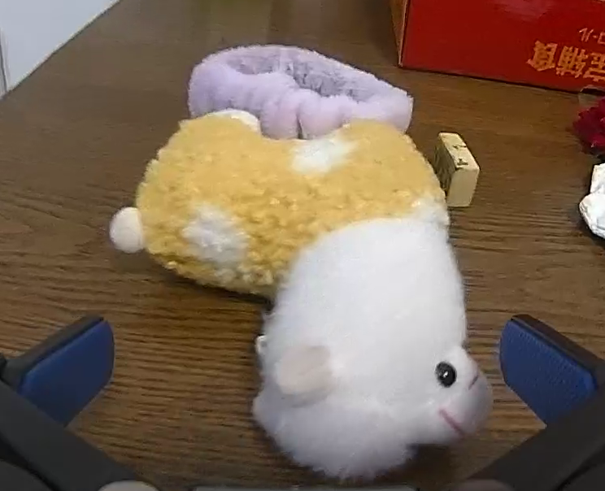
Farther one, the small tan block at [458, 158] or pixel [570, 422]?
the small tan block at [458, 158]
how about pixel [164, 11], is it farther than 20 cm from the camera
yes
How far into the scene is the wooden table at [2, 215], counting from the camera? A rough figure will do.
about 24 cm
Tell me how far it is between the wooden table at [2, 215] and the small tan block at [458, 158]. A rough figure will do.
about 20 cm
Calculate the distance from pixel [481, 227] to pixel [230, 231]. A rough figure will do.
about 13 cm
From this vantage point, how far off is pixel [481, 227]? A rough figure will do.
about 26 cm
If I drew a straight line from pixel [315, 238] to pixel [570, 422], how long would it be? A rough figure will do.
about 11 cm
